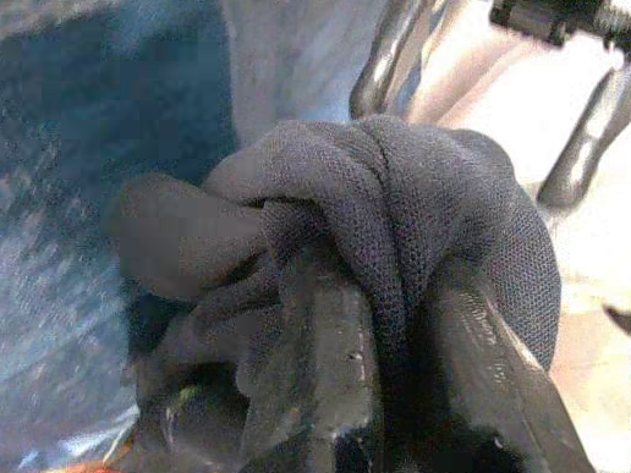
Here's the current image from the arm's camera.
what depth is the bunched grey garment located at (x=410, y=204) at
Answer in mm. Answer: 76
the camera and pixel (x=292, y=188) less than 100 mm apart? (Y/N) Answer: Y
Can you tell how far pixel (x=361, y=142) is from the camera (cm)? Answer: 8.4
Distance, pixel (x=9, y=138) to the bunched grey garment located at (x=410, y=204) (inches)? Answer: 6.4
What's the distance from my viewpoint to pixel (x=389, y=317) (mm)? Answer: 72
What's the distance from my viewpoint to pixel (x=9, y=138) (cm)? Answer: 17.8
